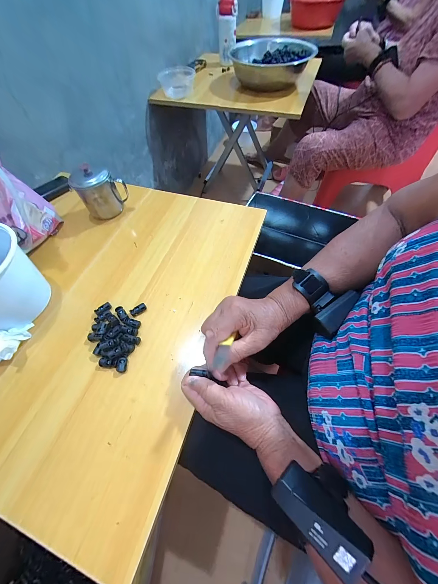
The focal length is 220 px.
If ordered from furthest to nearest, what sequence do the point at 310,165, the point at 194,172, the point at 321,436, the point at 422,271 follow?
the point at 194,172
the point at 310,165
the point at 321,436
the point at 422,271

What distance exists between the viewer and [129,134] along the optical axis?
798mm

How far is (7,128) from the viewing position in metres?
0.488

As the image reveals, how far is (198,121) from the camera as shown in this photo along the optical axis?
110.4 centimetres

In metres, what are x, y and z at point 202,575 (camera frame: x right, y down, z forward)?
(-0.041, 0.716, 0.559)

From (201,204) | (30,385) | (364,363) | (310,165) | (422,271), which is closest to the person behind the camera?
(422,271)

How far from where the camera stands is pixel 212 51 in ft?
3.425

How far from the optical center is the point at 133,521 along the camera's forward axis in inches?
9.79

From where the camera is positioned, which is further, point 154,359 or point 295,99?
point 295,99

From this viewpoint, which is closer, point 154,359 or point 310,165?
point 154,359

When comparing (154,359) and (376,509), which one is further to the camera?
(154,359)

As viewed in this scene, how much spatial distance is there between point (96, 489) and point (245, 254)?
0.406 metres

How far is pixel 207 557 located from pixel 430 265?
850 millimetres

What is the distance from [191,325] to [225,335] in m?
0.112

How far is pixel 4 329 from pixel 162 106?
3.093 feet

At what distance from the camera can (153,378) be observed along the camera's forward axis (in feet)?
1.066

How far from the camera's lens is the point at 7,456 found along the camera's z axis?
274 millimetres

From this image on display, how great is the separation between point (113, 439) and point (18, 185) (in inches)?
19.48

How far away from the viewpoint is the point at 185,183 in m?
1.245

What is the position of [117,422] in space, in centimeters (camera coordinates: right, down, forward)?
(-13.6, 17.5, 29.8)

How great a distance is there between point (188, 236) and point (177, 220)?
6.1cm

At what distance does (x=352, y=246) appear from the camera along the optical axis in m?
0.291

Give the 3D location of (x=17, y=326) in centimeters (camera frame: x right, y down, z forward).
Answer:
(-33.1, 5.7, 36.3)
